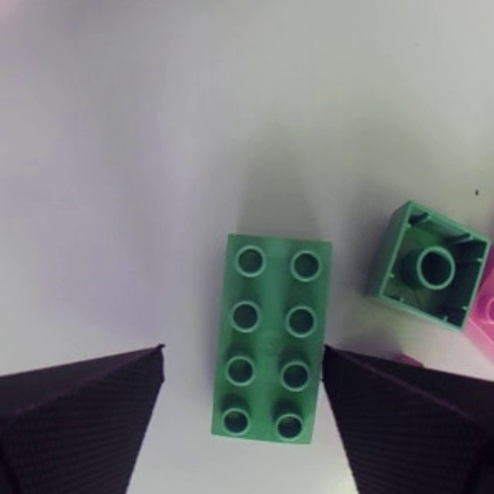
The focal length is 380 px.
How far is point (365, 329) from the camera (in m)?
0.125
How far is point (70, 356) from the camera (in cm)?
13.3
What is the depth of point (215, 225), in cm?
13.3
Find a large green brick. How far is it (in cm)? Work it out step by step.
Location: (275, 278)
Endpoints: (218, 334), (323, 343)
Apparent size = sqrt((323 - 218)**2 + (343 - 334)**2) = 105 px
Actual size ~ 3.1 cm
Distance = focal length * actual size / apparent size = 380 * 3.1 / 105 = 11.2 cm
